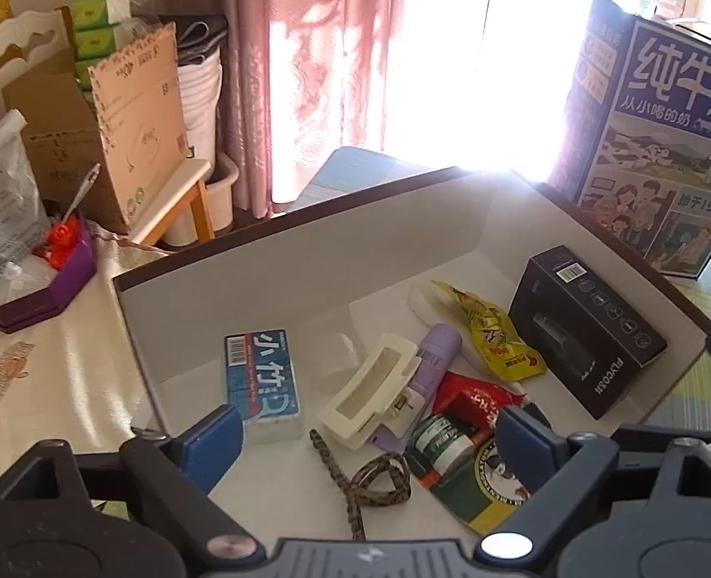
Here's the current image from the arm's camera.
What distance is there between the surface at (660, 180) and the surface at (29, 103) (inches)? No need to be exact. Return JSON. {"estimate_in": 44}
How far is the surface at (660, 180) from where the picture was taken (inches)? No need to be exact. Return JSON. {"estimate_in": 15}
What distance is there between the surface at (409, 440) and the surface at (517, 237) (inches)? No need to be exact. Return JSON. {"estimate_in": 9}
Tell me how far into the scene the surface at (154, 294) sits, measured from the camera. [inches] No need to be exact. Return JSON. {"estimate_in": 12}
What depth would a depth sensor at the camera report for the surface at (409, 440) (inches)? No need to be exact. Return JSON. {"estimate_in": 13}
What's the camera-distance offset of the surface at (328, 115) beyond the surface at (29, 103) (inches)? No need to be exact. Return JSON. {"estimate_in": 29}
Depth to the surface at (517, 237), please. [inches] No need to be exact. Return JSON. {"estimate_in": 17}
